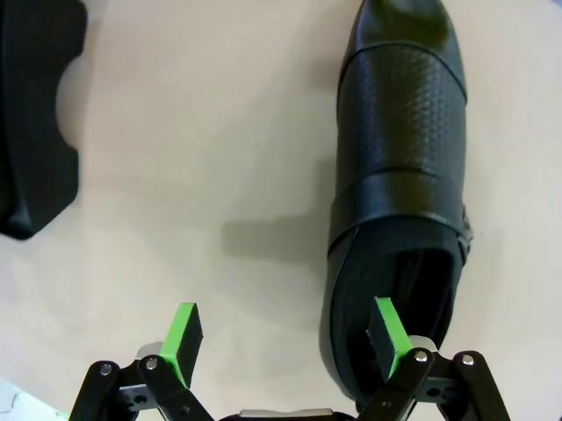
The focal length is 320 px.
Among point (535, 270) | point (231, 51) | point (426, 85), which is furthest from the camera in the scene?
point (535, 270)

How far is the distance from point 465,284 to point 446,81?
0.164m

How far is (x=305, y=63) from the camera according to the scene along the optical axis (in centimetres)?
19.4

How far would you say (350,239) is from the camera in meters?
0.138

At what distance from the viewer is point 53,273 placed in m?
0.260

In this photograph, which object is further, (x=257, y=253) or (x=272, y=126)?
(x=257, y=253)

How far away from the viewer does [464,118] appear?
0.161m

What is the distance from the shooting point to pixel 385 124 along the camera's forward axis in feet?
0.479

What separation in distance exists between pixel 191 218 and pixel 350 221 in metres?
0.132

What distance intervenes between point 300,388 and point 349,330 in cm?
15.5

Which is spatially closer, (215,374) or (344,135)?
(344,135)

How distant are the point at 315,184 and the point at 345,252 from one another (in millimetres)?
87

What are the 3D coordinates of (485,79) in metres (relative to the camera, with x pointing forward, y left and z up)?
(0.184, -0.150, 0.101)

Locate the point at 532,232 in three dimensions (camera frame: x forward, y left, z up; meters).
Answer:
(0.211, -0.215, -0.013)

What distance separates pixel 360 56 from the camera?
16.1 centimetres

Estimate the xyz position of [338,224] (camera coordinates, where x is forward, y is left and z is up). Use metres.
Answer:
(0.150, -0.028, -0.004)

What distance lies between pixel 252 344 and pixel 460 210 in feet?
0.652

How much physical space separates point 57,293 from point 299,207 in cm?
26.1

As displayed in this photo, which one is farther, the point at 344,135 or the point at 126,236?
the point at 126,236

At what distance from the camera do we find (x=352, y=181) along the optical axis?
0.150 metres

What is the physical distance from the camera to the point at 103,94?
20.8 cm

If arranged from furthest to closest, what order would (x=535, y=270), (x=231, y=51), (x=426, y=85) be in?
(x=535, y=270) → (x=231, y=51) → (x=426, y=85)

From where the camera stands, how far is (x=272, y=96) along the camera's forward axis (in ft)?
0.662
